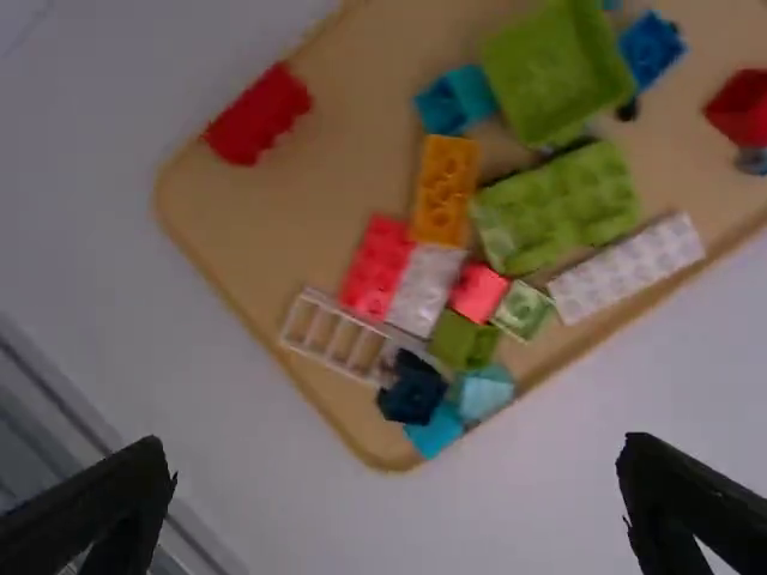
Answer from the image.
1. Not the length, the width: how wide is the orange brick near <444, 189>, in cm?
3.3
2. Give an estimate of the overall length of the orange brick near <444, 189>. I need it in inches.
2.5
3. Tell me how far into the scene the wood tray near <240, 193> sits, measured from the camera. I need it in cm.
31.0
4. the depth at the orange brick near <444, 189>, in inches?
11.1
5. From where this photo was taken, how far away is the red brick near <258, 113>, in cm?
27.1
